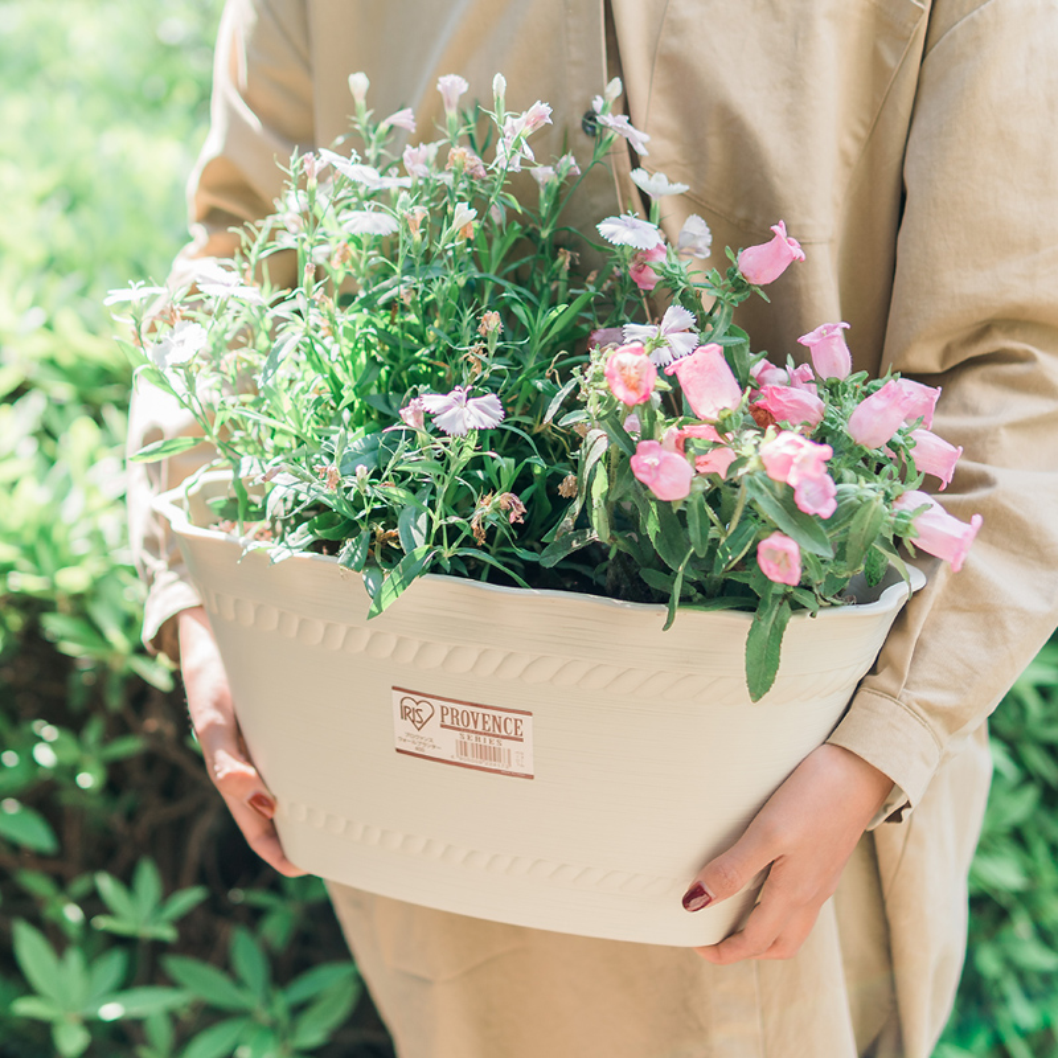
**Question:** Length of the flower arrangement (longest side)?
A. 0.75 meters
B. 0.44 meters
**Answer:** B

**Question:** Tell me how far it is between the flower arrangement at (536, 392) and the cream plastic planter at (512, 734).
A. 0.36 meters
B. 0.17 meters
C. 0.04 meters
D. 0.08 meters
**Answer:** B

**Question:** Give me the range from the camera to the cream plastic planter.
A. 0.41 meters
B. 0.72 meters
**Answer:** B

